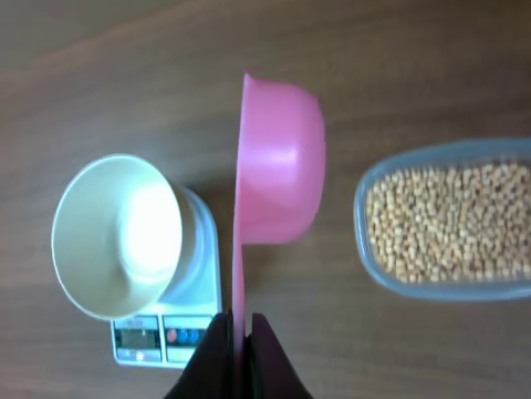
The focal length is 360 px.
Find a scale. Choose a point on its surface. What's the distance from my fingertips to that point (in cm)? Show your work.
Where the fingertips would meet: pixel (240, 331), depth ~ 9.5 cm
Scale: pixel (157, 337), depth ~ 42.6 cm
Forward = object depth - fingertip depth = 42.6 - 9.5 = 33.1 cm
Right of the fingertips ~ -9.9 cm
Down from the fingertips ~ 13.0 cm
Total distance = sqrt(forward**2 + right**2 + down**2) = sqrt(33.1**2 + (-9.9)**2 + 13.0**2) = 36.9 cm
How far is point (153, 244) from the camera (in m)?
0.426
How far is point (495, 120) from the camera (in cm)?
34.2
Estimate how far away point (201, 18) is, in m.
0.489
